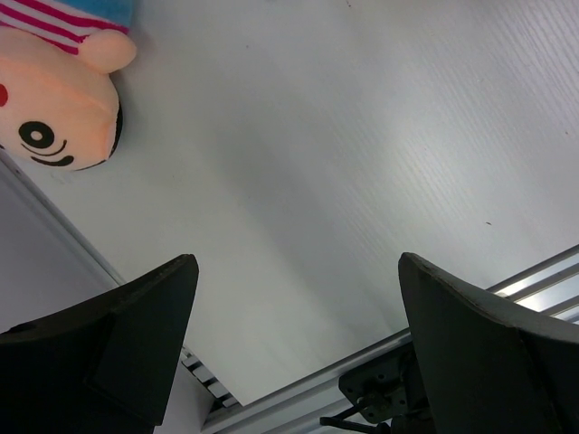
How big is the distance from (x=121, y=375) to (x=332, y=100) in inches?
10.15

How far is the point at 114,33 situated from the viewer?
258mm

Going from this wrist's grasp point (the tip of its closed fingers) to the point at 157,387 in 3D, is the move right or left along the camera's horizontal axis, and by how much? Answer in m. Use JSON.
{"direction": "left", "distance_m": 0.043}

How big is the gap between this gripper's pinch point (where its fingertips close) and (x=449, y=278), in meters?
0.062

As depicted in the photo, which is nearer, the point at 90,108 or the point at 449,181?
the point at 90,108

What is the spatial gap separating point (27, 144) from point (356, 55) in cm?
25.7

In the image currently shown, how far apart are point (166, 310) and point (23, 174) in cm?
38.4

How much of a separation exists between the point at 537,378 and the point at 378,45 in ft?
0.875

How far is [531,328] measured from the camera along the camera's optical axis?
0.071m

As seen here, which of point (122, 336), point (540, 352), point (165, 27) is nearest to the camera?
point (540, 352)

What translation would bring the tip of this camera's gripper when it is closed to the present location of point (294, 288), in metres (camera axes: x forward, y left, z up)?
(0.214, 0.000, -0.054)

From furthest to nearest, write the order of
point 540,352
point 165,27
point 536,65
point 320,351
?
point 320,351 → point 165,27 → point 536,65 → point 540,352

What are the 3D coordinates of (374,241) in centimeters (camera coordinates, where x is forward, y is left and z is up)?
(33.0, -7.6, -2.3)

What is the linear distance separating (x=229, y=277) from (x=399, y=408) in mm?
234

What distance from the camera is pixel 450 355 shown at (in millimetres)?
99

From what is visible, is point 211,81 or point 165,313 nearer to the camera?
point 165,313

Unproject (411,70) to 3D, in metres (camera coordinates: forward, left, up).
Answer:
(0.275, -0.092, 0.116)

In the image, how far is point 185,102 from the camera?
1.030ft

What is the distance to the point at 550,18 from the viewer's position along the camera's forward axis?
0.249 meters

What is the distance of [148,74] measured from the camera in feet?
1.018

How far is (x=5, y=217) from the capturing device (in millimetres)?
402

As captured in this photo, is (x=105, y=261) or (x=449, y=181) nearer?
(x=449, y=181)

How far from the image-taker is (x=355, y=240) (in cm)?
33.3

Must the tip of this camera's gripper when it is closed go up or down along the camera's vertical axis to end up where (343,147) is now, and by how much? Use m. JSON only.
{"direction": "up", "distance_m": 0.079}

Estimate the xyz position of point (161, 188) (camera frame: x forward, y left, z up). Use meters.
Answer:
(0.348, 0.131, 0.029)

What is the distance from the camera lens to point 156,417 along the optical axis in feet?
0.354

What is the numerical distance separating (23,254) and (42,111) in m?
0.229
